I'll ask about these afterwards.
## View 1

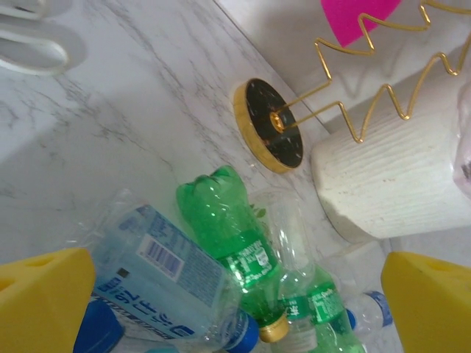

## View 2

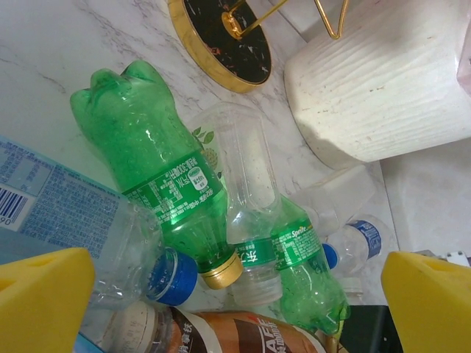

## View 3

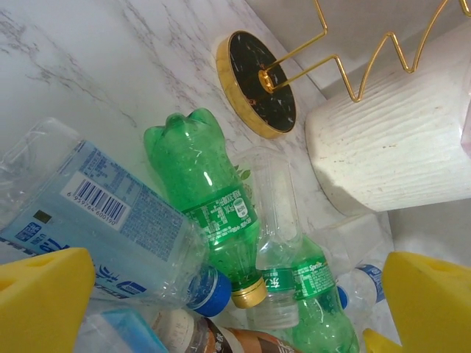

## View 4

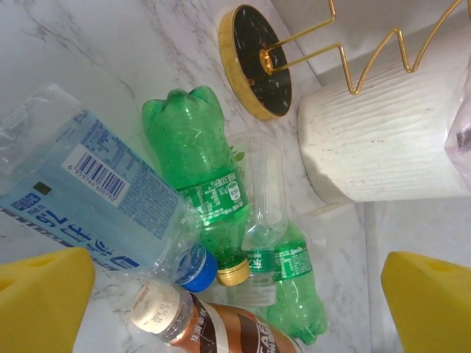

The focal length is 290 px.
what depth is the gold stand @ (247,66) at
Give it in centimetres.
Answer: Approx. 35 centimetres.
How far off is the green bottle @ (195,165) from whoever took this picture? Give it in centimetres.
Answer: Approx. 21 centimetres.
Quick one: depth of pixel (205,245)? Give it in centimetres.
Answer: Approx. 22 centimetres.
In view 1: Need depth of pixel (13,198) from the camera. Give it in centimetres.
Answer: Approx. 18 centimetres.
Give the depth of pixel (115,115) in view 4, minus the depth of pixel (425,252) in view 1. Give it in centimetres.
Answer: -53 centimetres.
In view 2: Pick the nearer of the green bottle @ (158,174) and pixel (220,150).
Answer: The green bottle @ (158,174).
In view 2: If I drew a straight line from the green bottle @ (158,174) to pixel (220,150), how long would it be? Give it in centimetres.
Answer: Approx. 7 centimetres.
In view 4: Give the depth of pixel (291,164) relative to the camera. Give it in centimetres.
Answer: Approx. 45 centimetres.
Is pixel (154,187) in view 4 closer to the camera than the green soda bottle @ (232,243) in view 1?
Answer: Yes.
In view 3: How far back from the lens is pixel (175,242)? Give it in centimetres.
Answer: Approx. 17 centimetres.
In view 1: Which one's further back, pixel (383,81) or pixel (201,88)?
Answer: Pixel (383,81).
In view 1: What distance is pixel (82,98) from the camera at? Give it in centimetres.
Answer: Approx. 24 centimetres.
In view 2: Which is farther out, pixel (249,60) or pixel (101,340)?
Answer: Pixel (249,60).
